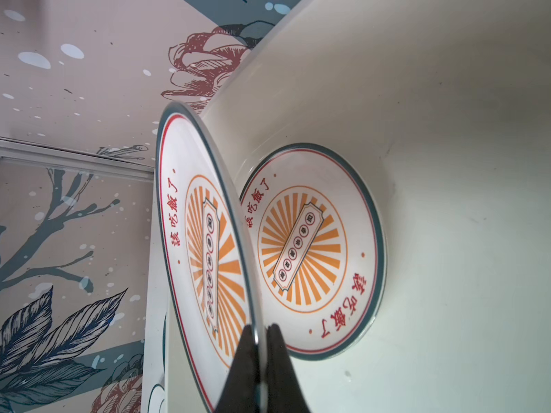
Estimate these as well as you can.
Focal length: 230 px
### Estimate how far from the lens the spot at [438, 335] is. [millimetres]
Approximately 153 millimeters.

### Estimate how far from the lens the spot at [263, 196] is. [millimetres]
Approximately 257 millimeters.

### Estimate how far from the lens the spot at [92, 181] is. [millimetres]
Approximately 597 millimeters.

### Estimate how far from the lens the spot at [448, 216] is. [millimetres]
Approximately 153 millimeters.

### Estimate how far from the lens the spot at [478, 226] is. [millimetres]
Approximately 143 millimeters.

### Estimate how far from the lens the spot at [268, 368] is. [millimetres]
Approximately 73 millimeters.

### Is the spot at [153, 48] out past 600 millimeters from the camera? Write 1 for yes and 0 for no.
0

### Find the distance between the spot at [478, 226] and the spot at [92, 181]. [millimetres]
Roughly 767 millimeters.

